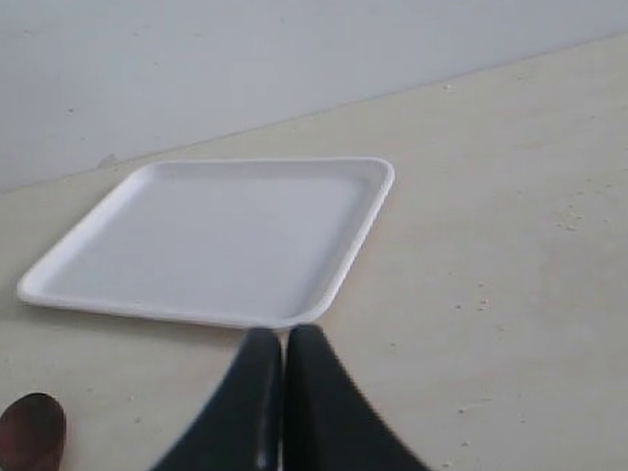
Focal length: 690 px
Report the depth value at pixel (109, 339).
466mm

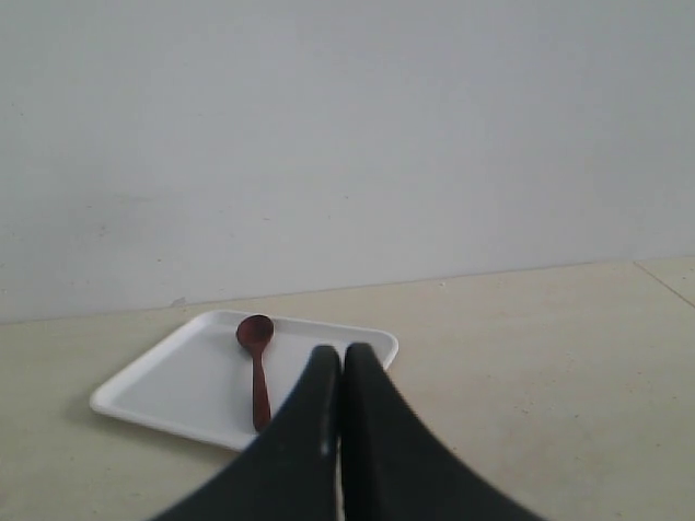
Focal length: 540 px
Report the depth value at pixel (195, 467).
438mm

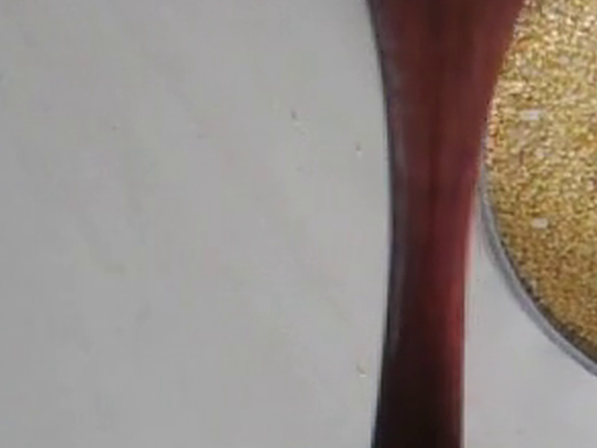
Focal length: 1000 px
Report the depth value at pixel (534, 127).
253mm

